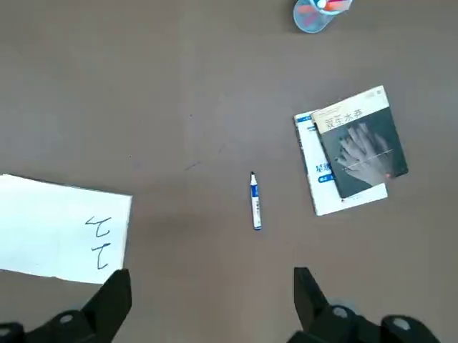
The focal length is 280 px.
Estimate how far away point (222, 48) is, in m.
0.606
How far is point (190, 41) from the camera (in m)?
0.600
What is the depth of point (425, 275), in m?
0.679
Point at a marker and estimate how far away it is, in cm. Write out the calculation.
Position in the image: (255, 202)
Opposite edges: (253, 171), (257, 230)
Span in the image = sqrt((257 - 253)^2 + (230 - 171)^2) = 59 px
True span: about 13.7 cm
Distance = focal length * true span / span in the image = 280 * 13.7 / 59 = 65.0 cm
